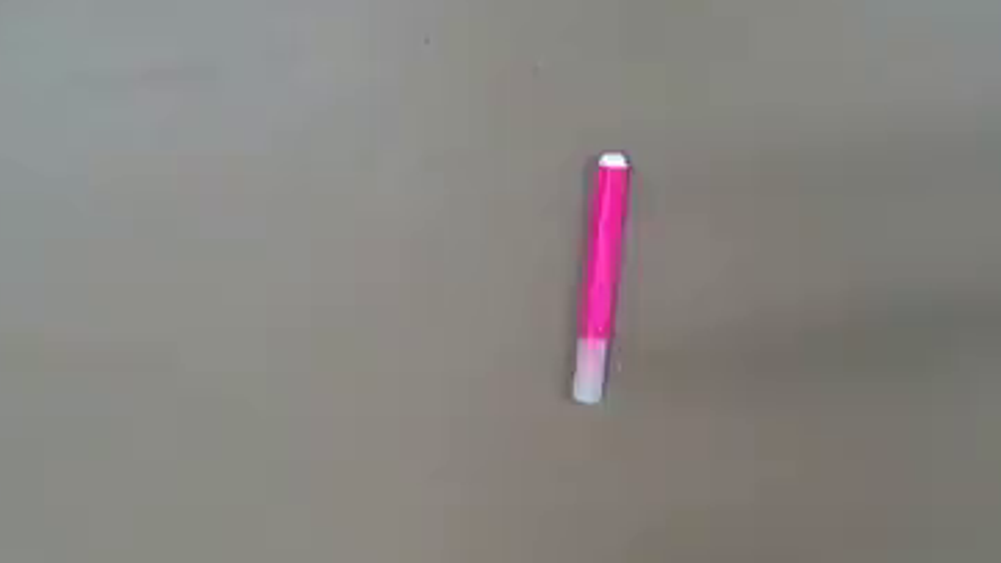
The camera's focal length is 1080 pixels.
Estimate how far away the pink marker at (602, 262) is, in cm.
56.6
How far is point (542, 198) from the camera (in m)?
0.564
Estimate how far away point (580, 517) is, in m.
0.604
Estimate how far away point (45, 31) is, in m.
0.543
